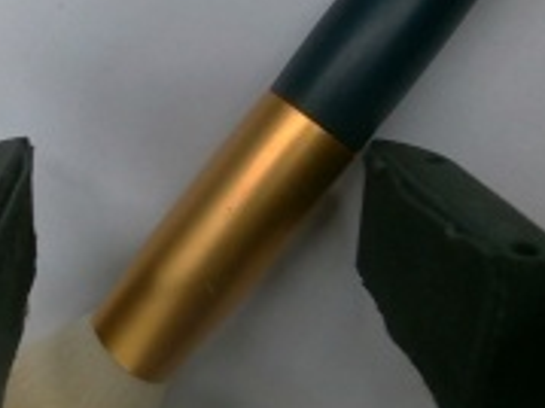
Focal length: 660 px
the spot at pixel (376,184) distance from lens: 0.096 meters
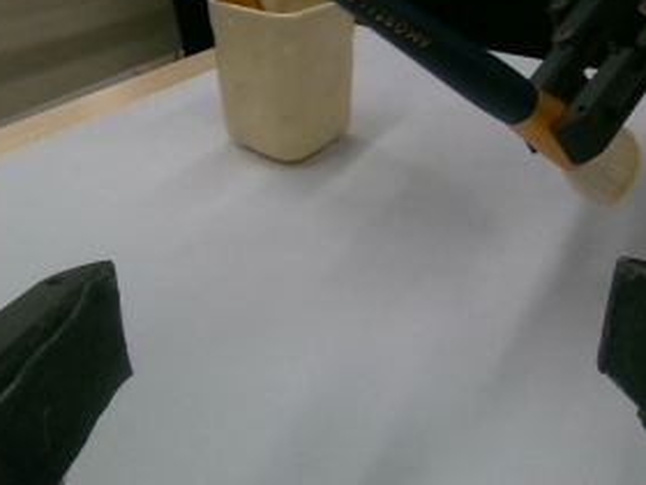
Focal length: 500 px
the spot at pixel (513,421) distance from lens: 0.214 meters
